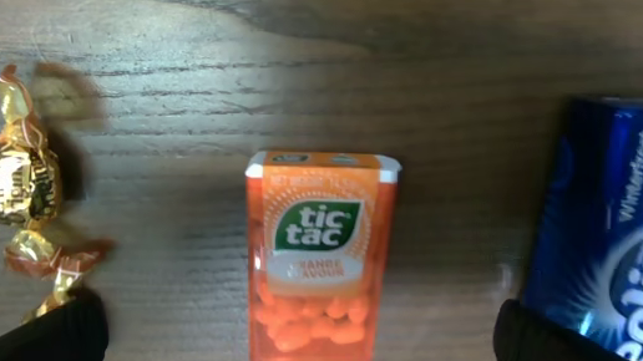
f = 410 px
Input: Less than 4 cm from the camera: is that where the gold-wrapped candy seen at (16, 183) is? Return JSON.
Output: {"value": false}
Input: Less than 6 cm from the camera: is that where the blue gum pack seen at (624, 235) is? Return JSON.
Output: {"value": false}
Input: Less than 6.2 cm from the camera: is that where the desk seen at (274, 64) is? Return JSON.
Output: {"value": false}
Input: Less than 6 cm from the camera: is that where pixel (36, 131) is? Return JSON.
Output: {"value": false}
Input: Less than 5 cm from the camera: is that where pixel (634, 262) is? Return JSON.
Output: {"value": false}
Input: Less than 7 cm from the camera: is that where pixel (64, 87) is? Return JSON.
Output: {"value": false}
